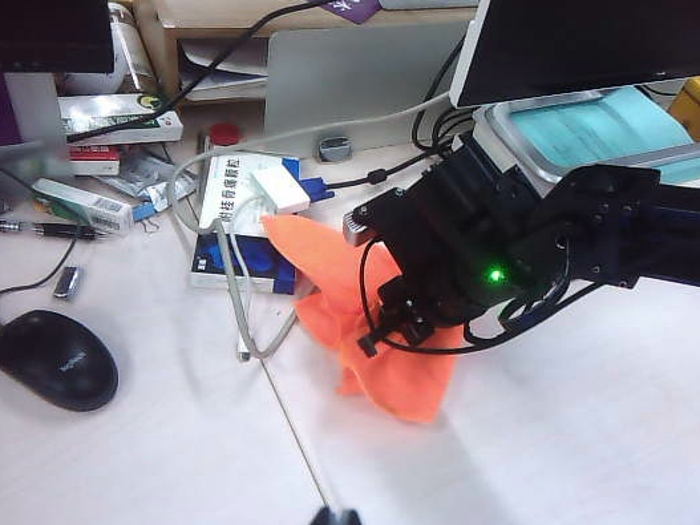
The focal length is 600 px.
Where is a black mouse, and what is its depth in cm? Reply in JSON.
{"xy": [47, 350], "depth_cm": 46.6}
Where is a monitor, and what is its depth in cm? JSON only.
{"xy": [566, 24], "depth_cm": 53.7}
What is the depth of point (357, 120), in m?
0.729
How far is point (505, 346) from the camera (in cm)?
61.1
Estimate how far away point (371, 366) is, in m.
0.533
